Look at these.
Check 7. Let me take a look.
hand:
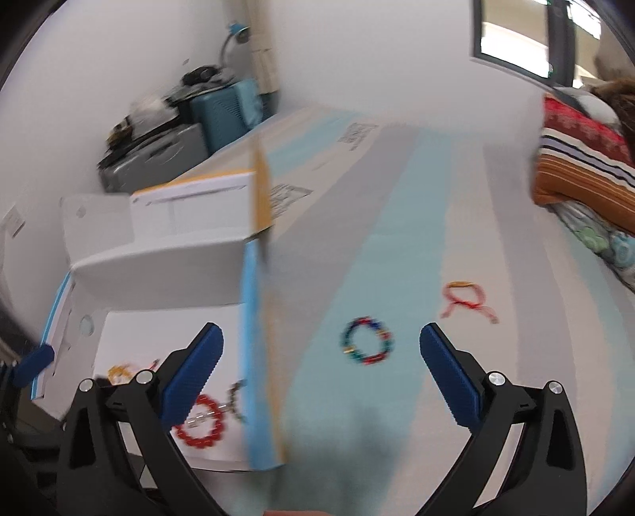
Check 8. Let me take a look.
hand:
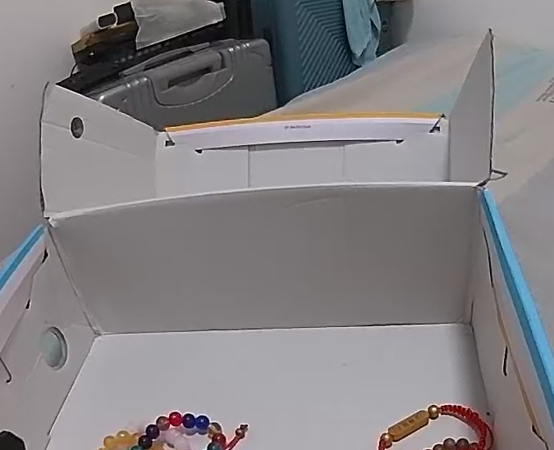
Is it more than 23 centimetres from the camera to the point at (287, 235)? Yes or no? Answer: yes
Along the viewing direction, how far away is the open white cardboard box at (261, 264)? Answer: 37.2 centimetres
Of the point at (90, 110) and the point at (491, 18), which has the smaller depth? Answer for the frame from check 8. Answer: the point at (90, 110)
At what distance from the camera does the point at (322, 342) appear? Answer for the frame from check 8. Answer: 37.6 centimetres
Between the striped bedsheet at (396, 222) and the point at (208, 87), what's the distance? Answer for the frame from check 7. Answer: 102.1 centimetres
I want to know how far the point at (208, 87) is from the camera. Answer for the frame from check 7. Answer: 81.3 centimetres
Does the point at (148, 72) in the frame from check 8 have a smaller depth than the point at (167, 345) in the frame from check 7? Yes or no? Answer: no
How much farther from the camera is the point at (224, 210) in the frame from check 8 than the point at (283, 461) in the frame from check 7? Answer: 16.5 centimetres
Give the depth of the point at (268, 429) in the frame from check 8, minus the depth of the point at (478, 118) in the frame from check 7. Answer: -49.5 centimetres
